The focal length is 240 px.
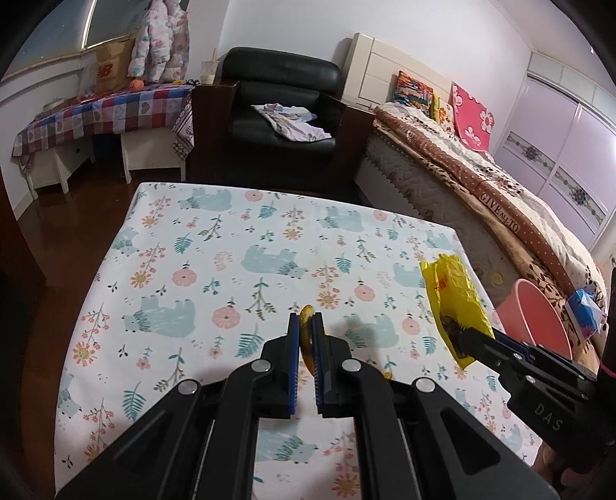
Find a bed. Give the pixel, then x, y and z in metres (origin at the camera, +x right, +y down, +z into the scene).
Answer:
[501, 200], at (0.641, -0.201, 0.567)

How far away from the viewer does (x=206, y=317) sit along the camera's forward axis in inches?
7.17

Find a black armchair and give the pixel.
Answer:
(281, 104)

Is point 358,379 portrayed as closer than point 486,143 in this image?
Yes

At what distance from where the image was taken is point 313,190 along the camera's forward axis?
4.234 feet

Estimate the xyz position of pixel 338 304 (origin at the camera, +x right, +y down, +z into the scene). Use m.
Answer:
(0.031, 0.041, 0.226)

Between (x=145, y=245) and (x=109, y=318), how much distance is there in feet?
0.30

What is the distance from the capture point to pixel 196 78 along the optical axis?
1.04 meters

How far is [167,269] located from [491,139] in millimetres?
3331

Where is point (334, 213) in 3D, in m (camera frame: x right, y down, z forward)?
(0.039, -0.066, 0.320)

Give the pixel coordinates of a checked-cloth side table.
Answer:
(104, 115)

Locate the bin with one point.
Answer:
[535,319]

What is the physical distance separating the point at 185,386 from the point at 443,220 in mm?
909

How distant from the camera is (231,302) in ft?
0.65

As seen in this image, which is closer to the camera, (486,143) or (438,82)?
(438,82)

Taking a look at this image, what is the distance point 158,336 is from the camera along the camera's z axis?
0.512 feet

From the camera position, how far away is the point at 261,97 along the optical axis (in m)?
1.18

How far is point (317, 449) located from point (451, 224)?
83.0 centimetres

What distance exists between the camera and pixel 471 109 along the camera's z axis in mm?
1554

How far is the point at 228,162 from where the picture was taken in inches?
41.52

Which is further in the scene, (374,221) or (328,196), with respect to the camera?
(328,196)
